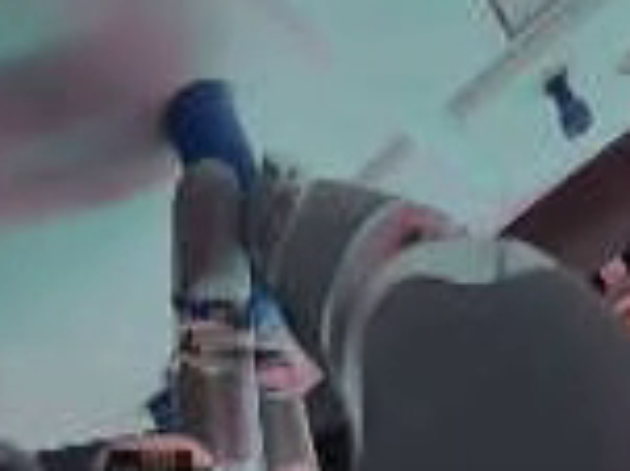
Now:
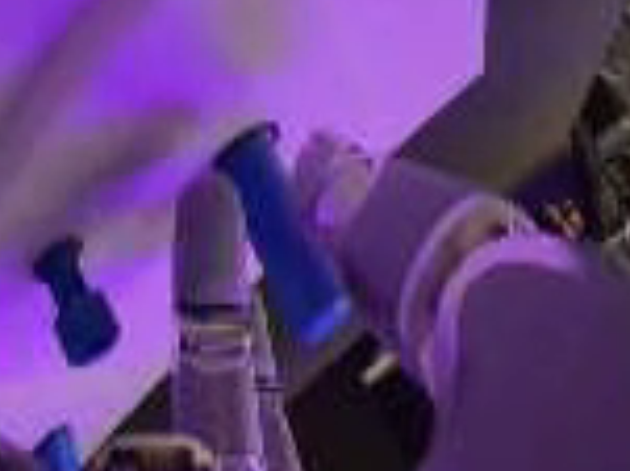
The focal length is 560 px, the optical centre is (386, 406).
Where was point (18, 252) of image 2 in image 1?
[545, 70]
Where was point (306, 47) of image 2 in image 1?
out of view
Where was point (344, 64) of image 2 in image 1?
out of view
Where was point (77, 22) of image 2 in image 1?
out of view
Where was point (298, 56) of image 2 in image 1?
out of view
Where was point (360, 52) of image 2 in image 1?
out of view
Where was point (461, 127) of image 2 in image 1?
out of view
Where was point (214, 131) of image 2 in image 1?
out of view
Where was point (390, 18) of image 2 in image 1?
out of view
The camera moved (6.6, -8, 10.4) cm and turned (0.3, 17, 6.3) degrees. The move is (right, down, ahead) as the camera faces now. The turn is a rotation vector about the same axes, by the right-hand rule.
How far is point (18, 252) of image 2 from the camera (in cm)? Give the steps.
Match in image 1: (545, 70)
Lens distortion: too large to triangulate
Depth ≈ 9.9 cm
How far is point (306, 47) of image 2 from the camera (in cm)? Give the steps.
Match in image 1: out of view, so can't triangulate
Depth ≈ 12.3 cm
